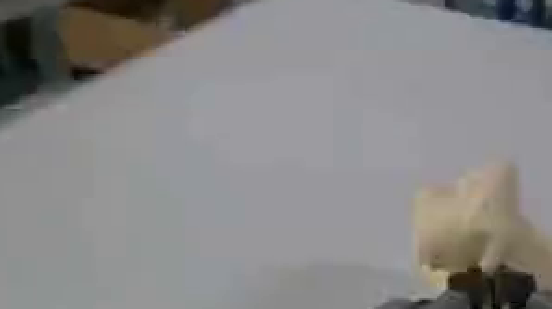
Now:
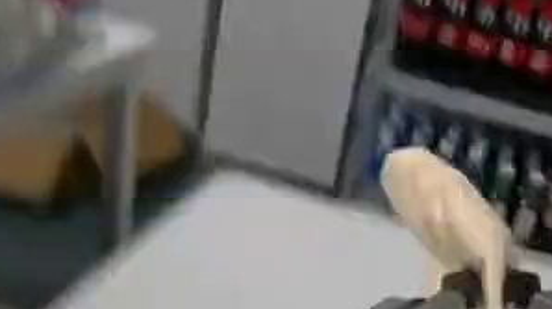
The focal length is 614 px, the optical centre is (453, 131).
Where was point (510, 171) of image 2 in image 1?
out of view
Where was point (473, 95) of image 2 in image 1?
out of view
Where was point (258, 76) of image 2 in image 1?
out of view
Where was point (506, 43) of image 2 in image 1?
out of view
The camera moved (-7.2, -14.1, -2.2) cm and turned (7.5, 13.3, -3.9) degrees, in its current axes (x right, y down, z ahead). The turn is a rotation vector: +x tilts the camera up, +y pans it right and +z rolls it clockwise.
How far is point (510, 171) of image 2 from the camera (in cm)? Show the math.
In image 1: out of view, so can't triangulate
Depth by eye ≈ 141.2 cm
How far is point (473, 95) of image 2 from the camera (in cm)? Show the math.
In image 1: out of view, so can't triangulate
Depth by eye ≈ 134.3 cm
